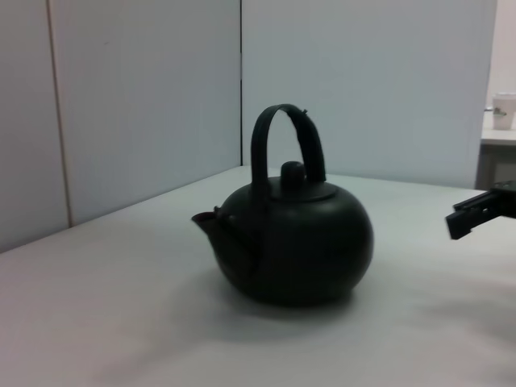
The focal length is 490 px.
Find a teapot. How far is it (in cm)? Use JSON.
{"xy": [291, 235], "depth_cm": 35.4}
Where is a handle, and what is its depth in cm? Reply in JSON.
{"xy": [309, 140], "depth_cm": 42.0}
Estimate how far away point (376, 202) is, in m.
0.672
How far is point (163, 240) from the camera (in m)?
0.534
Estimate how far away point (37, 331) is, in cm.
35.6
